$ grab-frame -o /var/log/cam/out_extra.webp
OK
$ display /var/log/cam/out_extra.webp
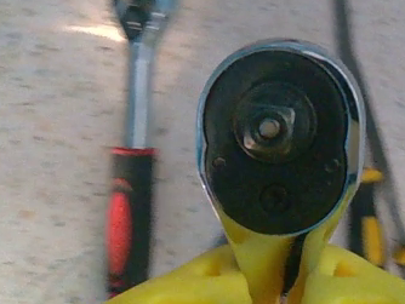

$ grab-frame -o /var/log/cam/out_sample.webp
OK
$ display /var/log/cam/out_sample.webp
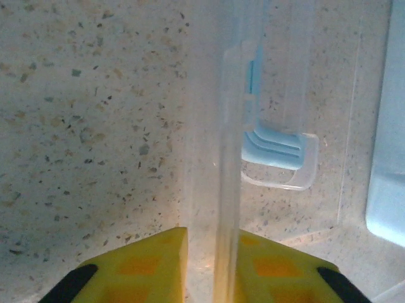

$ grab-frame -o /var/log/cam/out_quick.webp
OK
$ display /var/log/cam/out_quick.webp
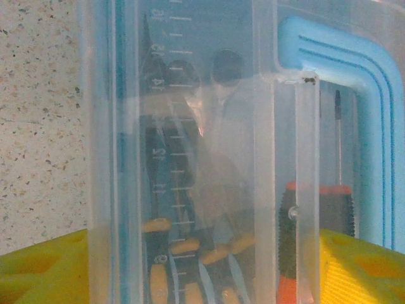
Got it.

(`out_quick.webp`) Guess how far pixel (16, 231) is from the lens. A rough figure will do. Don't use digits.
seven inches

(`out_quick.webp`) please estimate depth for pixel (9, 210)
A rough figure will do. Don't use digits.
seven inches

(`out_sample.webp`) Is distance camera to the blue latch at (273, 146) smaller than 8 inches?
yes

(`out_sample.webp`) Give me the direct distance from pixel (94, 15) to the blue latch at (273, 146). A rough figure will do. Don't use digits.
four inches

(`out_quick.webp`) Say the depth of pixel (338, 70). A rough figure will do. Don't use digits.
three inches

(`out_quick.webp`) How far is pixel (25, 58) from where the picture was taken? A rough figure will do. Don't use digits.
seven inches

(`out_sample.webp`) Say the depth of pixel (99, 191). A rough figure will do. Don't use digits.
four inches

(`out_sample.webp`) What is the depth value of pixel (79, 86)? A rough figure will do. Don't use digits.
four inches

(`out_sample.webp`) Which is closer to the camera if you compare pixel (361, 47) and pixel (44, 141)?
pixel (44, 141)

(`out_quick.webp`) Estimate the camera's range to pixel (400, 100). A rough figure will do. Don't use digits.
four inches

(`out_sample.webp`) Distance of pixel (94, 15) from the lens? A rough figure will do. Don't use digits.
four inches

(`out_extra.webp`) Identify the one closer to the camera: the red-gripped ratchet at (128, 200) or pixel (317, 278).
pixel (317, 278)

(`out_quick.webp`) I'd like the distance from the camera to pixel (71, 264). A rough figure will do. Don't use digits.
three inches

